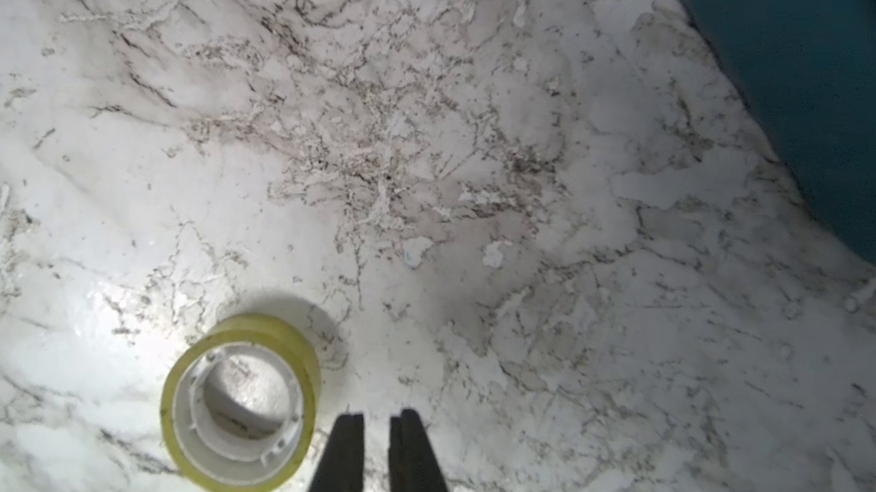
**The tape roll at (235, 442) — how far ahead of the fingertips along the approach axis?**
The tape roll at (235, 442) is 2.9cm ahead.

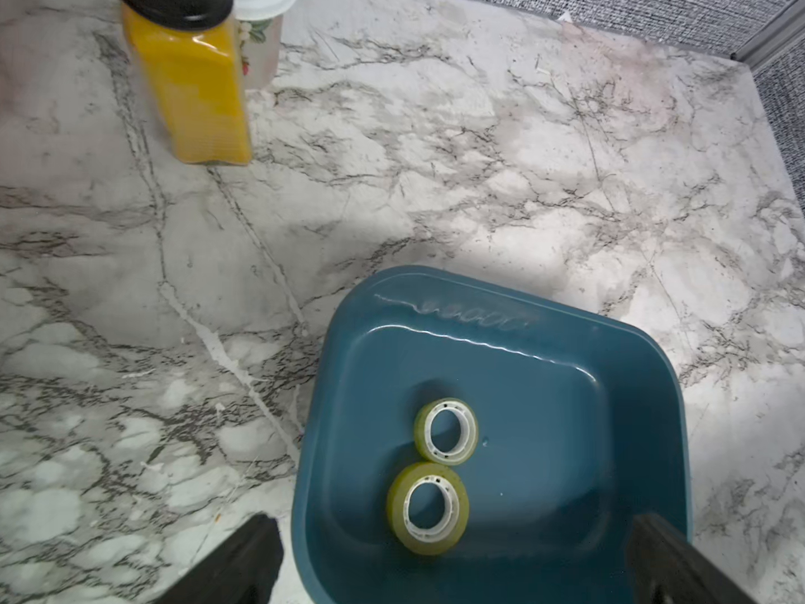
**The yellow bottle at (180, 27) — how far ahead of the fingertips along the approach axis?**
The yellow bottle at (180, 27) is 12.2cm ahead.

